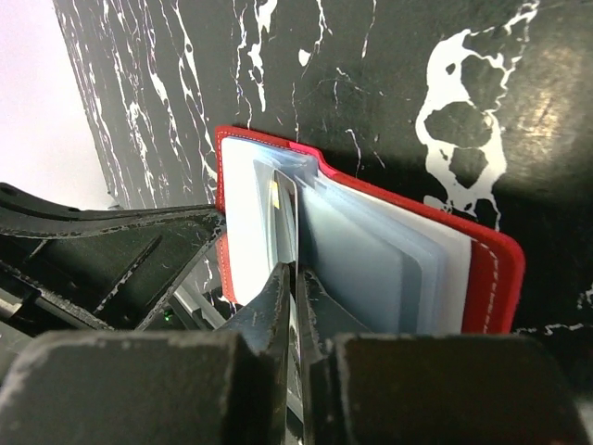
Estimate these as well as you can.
the red cover near (491,279) left/right from fingers	50mm right
claw tip to the card near (283,209) distance	28mm
